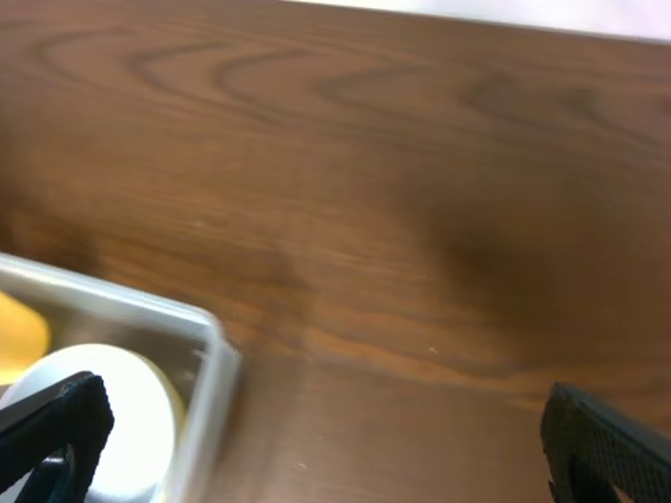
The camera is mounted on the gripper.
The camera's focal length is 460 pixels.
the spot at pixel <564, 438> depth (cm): 8.8
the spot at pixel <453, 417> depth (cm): 32.5
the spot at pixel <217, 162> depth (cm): 40.5
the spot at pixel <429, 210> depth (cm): 38.0
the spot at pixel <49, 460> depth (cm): 7.7
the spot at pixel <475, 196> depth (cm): 38.3
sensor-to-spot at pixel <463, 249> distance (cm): 36.8
